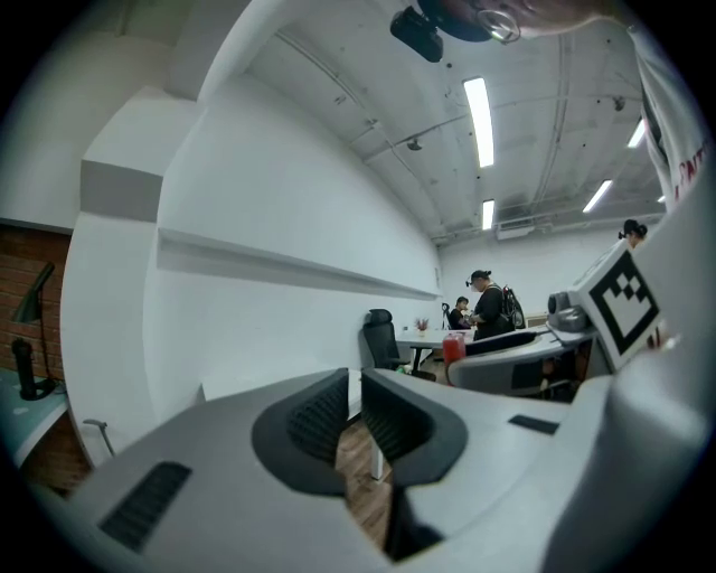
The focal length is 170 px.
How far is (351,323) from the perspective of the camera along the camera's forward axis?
1548 mm

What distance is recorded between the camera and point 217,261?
76.5 cm

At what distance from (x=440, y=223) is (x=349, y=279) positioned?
112.55 inches

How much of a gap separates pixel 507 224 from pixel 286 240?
4635mm

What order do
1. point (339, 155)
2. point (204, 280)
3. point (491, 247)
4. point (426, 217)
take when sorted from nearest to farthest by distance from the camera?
1. point (204, 280)
2. point (339, 155)
3. point (426, 217)
4. point (491, 247)

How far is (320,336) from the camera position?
49.36 inches

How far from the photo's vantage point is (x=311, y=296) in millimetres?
1246

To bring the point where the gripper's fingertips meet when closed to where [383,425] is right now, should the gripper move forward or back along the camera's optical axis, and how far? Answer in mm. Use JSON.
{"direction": "back", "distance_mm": 32}

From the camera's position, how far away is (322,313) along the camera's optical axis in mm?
1305

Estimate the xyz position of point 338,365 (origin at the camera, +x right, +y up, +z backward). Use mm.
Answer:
(-163, -666, -1343)

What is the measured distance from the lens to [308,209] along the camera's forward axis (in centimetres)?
110.4

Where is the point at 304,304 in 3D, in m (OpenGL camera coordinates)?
(-0.383, -0.133, -1.189)

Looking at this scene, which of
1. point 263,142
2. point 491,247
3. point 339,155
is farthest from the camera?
point 491,247

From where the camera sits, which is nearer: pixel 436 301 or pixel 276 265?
pixel 276 265

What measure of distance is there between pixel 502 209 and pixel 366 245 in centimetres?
348.8

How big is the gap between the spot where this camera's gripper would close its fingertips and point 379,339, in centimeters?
160.9

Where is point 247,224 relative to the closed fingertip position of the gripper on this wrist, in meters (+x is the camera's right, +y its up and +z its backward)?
(-0.589, 0.384, -0.661)

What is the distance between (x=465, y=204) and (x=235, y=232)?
360.8 centimetres

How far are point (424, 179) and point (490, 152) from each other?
1054 millimetres

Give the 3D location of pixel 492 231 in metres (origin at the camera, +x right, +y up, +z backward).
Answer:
(3.564, 1.472, -3.644)

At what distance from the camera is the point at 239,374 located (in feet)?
2.52

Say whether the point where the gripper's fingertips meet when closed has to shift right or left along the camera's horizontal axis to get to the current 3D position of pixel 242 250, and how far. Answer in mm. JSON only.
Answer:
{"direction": "left", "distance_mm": 638}

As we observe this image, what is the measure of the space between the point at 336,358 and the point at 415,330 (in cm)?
143.9

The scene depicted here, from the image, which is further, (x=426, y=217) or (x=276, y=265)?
(x=426, y=217)

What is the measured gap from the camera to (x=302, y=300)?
46.32 inches

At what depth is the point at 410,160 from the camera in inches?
73.90

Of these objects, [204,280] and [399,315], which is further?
[399,315]
